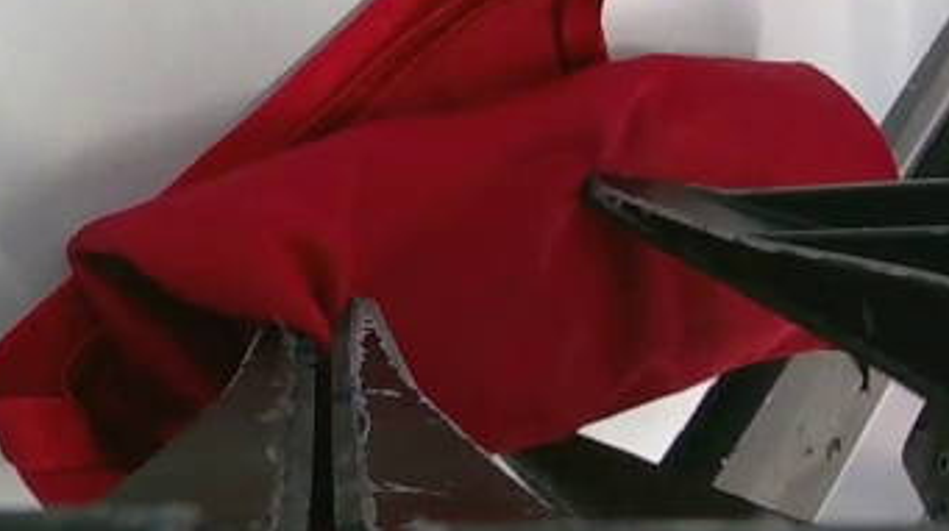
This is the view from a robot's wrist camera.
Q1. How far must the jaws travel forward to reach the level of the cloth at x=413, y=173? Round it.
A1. 3 centimetres in the pointing direction.

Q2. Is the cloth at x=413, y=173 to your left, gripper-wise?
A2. No.

